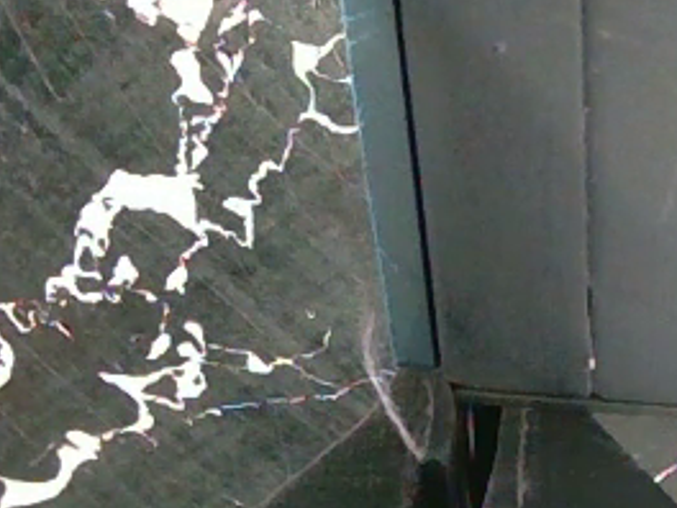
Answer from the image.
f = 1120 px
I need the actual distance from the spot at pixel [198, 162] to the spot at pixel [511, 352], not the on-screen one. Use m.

0.069

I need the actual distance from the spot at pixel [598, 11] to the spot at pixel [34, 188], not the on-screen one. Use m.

0.110

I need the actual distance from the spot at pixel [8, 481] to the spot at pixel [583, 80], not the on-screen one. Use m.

0.158

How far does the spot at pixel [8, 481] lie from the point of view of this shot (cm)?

21.6

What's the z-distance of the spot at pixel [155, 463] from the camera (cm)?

20.1

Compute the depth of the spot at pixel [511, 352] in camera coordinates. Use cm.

10.9

